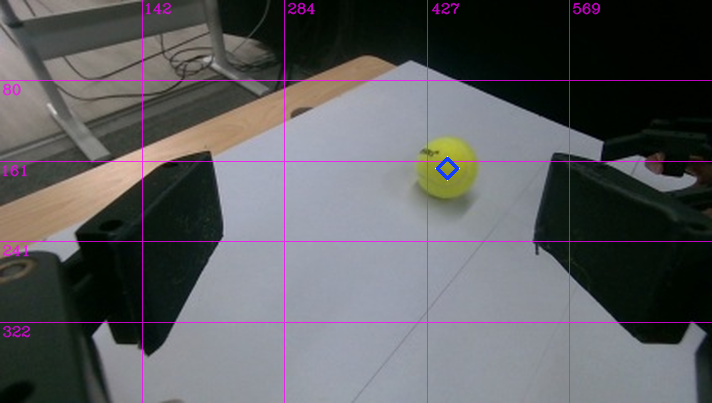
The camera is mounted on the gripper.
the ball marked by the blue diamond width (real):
6.5 cm
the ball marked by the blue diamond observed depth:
37.5 cm
